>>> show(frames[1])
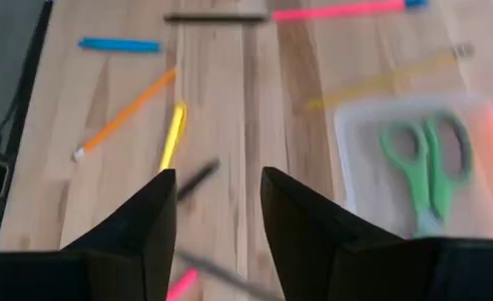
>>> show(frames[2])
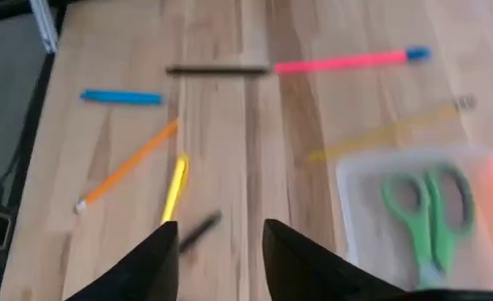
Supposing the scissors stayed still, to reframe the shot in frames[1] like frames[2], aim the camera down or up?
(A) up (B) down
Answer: A
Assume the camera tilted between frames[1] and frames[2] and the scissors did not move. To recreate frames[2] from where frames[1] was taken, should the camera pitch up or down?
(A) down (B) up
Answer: B
